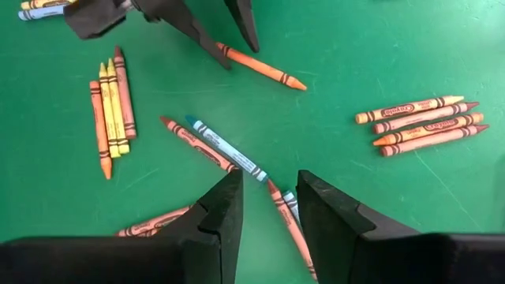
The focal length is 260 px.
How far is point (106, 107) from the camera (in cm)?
23.6
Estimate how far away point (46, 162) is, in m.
0.241
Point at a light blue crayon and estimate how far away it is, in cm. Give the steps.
Location: (200, 127)
Edge pixels: (186, 116), (265, 179)
Size in pixels = sqrt((265 - 186)^2 + (179 - 116)^2) = 101 px
Real size ≈ 9.2 cm
Depth = focal length * real size / size in pixels = 260 * 9.2 / 101 = 23.7 cm
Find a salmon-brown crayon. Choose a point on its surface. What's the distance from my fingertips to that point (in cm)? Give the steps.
Where the fingertips would meet: pixel (275, 183), depth ≈ 10.9 cm
Salmon-brown crayon: pixel (460, 107), depth ≈ 21.6 cm
Forward = object depth - fingertip depth = 21.6 - 10.9 = 10.7 cm
Right of the fingertips ≈ 16.9 cm
Down from the fingertips ≈ -4.6 cm
Straight-line distance = sqrt(forward^2 + right^2 + down^2) = sqrt(10.7^2 + 16.9^2 + (-4.6)^2) = 20.5 cm
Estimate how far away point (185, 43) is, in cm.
24.5
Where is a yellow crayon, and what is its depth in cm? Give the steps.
Location: (123, 145)
Edge pixels: (108, 61), (124, 153)
Size in pixels = sqrt((124 - 108)^2 + (153 - 61)^2) = 93 px
Real size ≈ 9.1 cm
Depth = focal length * real size / size in pixels = 260 * 9.1 / 93 = 25.4 cm
